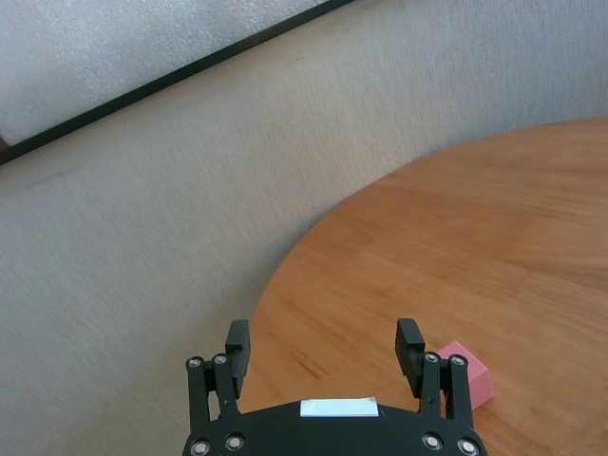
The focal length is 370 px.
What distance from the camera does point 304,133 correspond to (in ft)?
1.645

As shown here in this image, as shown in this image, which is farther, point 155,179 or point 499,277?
point 155,179

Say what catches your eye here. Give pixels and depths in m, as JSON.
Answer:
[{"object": "pink block", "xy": [481, 382], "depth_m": 0.237}]

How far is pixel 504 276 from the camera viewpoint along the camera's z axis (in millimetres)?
328

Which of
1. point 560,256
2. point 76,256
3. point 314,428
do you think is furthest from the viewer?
point 76,256

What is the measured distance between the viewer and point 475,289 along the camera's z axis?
0.328m

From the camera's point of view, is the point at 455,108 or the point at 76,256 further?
the point at 455,108

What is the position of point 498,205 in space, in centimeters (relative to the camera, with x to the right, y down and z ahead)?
(22.0, -2.9, 41.0)

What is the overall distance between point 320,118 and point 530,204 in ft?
0.894

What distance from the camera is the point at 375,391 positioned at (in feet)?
0.937

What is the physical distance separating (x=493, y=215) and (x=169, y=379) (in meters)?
0.502

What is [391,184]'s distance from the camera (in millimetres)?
540

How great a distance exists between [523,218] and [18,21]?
0.524m

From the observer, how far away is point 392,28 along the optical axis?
1.607 ft

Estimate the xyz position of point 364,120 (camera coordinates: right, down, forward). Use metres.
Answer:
(0.091, -0.158, 0.525)

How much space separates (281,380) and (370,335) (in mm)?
88

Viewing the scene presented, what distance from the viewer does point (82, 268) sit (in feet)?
1.497

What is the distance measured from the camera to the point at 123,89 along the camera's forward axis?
0.394m
